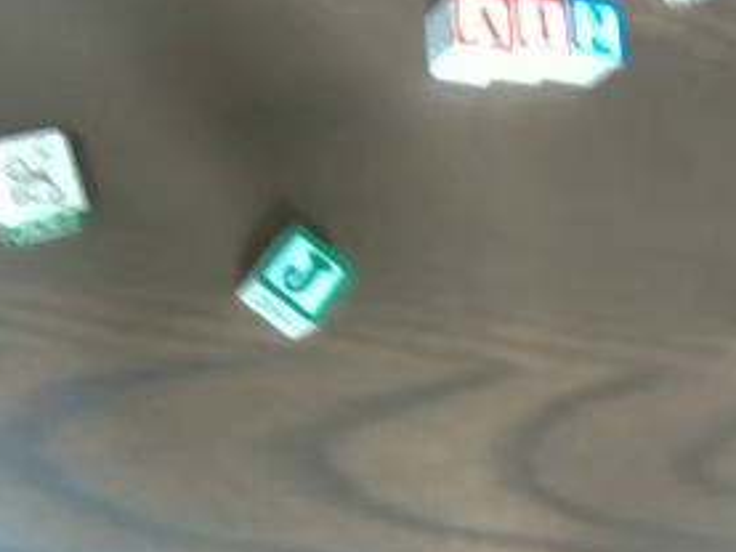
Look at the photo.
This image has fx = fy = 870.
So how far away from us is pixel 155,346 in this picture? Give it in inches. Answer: 13.1
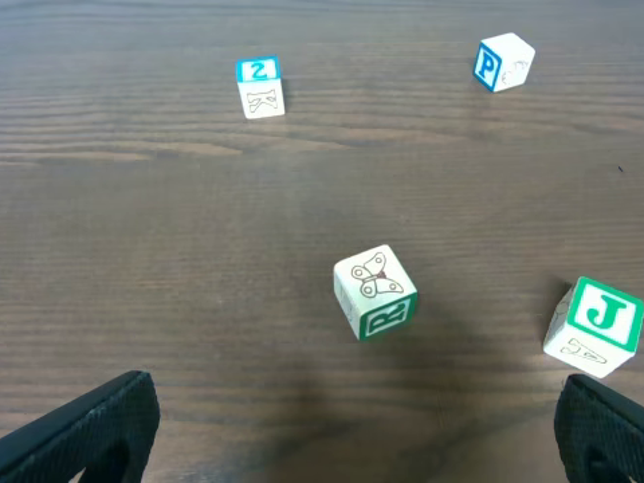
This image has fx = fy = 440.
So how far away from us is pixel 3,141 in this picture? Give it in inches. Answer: 12.7
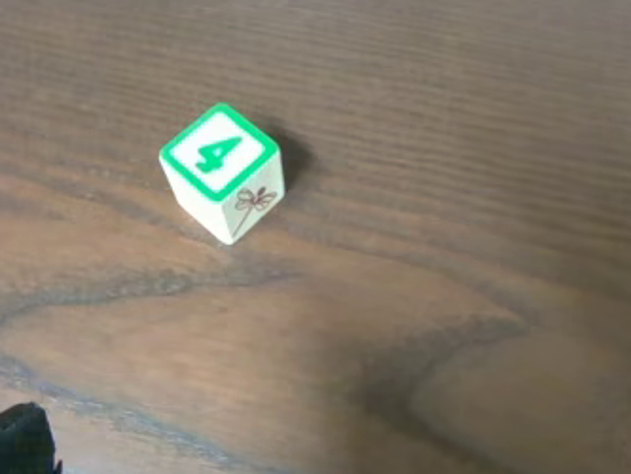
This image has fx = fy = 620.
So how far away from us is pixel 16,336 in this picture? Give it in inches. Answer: 8.2
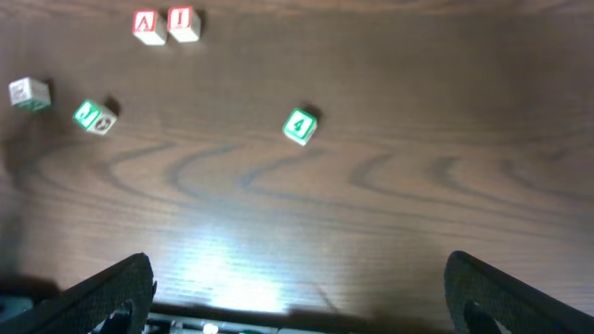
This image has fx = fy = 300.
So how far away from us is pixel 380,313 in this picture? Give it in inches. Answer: 13.5
